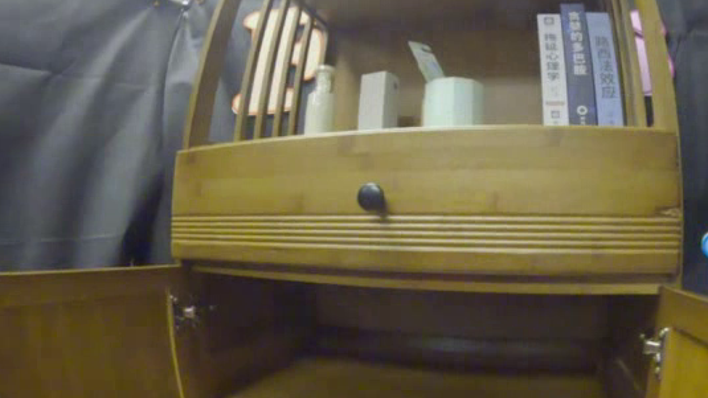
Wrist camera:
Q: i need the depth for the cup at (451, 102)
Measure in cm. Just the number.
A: 51.9
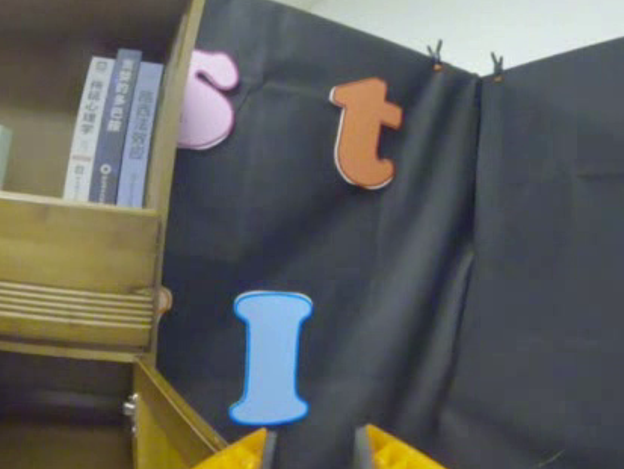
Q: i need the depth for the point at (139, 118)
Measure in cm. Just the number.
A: 62.2
